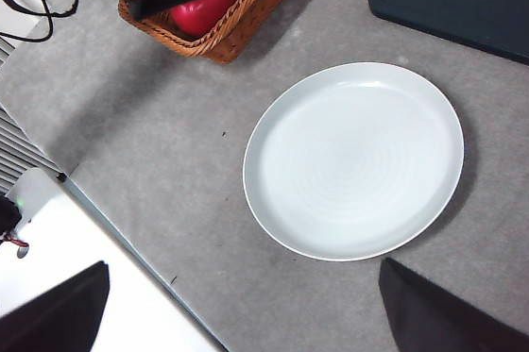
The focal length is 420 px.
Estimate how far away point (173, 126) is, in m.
0.49
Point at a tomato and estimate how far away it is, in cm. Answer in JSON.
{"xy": [196, 16], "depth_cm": 47.5}
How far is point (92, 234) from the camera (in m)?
0.47
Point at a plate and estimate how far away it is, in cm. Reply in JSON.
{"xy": [353, 161], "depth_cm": 36.9}
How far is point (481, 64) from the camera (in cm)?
36.0
